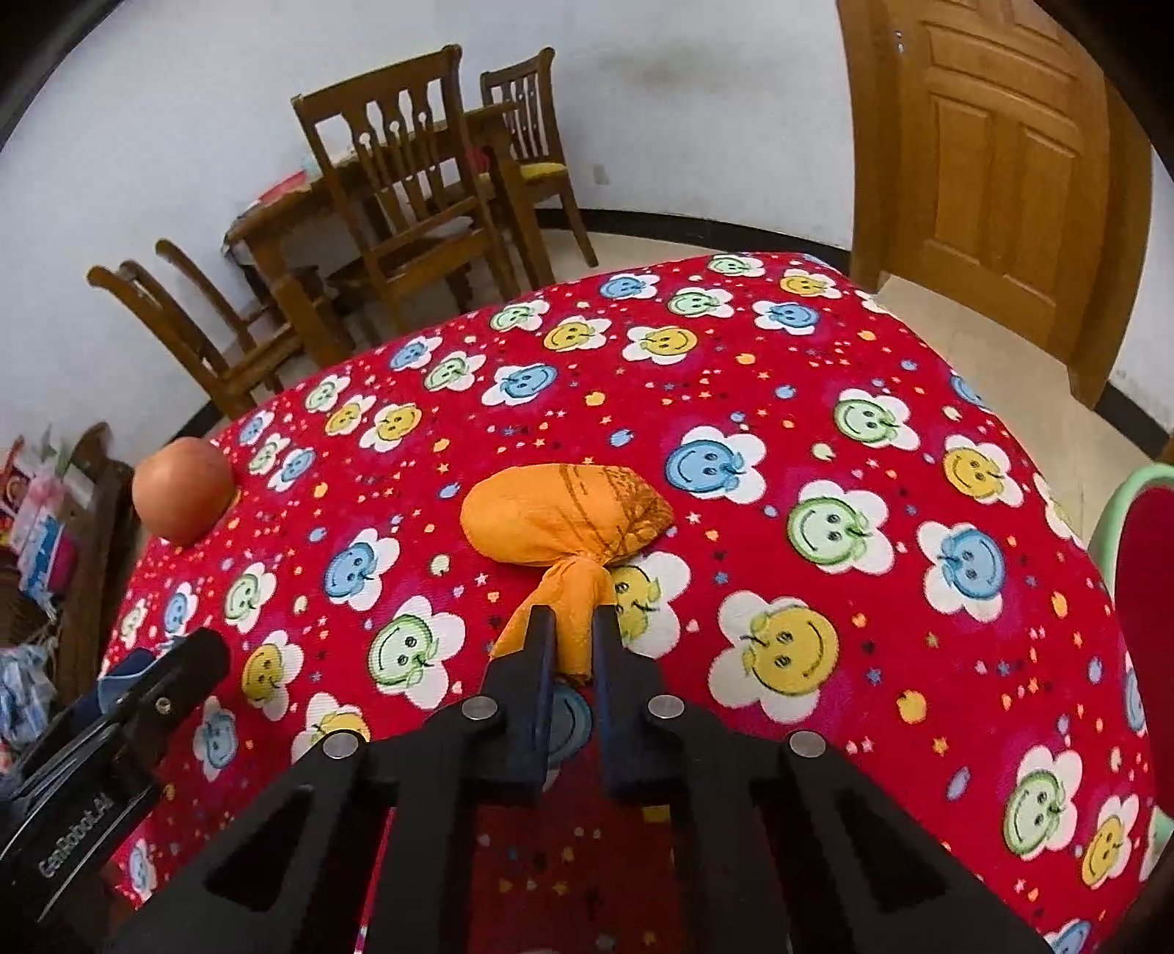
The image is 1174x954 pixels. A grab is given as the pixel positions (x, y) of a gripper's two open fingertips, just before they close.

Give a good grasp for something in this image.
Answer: [[560, 618], [569, 454]]

